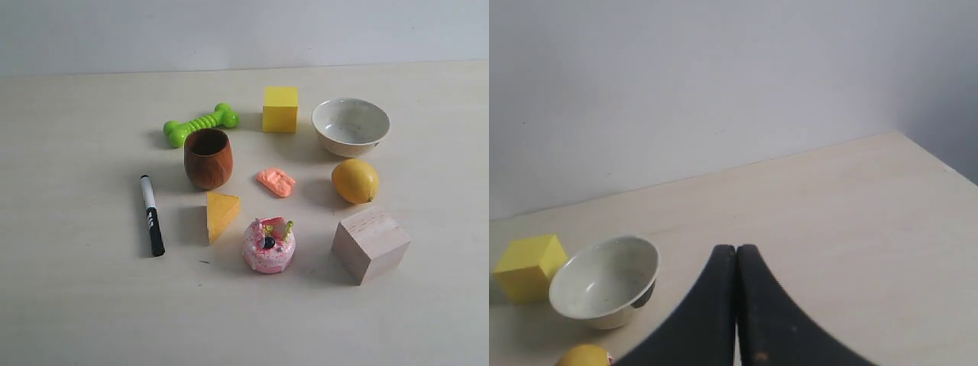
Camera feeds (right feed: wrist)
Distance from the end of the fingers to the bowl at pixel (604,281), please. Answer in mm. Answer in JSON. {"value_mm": 413}
